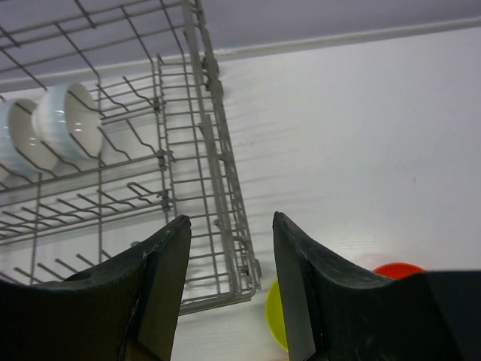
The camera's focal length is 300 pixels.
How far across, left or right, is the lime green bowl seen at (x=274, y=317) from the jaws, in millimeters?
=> 48 to the right
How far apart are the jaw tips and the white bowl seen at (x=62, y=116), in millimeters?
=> 365
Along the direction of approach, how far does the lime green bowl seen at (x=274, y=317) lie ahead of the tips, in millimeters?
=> 31
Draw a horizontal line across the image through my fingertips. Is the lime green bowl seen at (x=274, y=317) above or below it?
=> below
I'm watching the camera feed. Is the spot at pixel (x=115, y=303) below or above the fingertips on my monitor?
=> below
